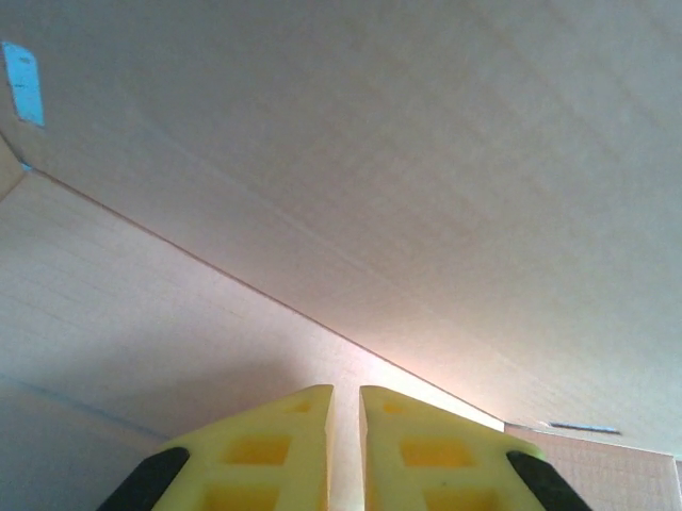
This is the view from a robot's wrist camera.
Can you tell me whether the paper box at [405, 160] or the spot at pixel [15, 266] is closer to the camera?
The paper box at [405, 160]
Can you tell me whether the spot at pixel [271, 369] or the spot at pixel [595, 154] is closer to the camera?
The spot at pixel [595, 154]
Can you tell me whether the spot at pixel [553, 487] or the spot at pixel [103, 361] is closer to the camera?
The spot at pixel [553, 487]
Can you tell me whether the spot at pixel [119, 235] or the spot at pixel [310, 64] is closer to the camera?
The spot at pixel [310, 64]
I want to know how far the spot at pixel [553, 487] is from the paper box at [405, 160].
About 0.047 m
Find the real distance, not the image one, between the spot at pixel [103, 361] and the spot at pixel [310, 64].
About 0.069 m
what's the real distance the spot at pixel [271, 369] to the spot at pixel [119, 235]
About 0.044 m
